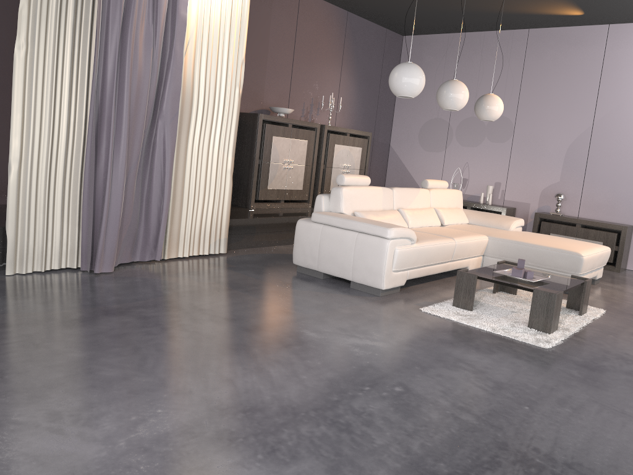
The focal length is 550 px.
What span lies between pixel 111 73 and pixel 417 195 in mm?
3135

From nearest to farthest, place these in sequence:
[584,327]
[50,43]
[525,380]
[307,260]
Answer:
[525,380] < [50,43] < [584,327] < [307,260]

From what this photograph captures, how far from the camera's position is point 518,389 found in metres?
2.63

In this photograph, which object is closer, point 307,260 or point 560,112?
point 307,260

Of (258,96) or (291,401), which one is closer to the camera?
(291,401)

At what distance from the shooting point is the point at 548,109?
7.35 meters

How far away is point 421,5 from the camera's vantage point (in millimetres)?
6933

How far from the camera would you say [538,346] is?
3335 millimetres

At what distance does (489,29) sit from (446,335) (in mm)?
5791

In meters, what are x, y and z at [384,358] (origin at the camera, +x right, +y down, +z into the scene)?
(0.36, 0.77, 2.85)

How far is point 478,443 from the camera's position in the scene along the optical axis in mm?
2078

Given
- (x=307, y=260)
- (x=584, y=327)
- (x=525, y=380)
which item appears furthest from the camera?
(x=307, y=260)

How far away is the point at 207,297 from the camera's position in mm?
3592

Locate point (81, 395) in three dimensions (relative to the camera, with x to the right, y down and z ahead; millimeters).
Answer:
(-903, 712, 2109)

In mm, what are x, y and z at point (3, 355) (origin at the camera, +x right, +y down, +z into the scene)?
(-1361, 632, 2380)

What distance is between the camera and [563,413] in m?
2.43

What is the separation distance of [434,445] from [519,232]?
4146 millimetres

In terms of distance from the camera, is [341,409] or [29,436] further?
[341,409]

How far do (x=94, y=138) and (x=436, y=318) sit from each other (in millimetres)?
2622

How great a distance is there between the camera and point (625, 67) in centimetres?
676

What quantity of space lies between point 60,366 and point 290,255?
122 inches

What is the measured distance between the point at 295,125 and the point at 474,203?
2747 millimetres

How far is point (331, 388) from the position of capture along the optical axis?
2.42 m
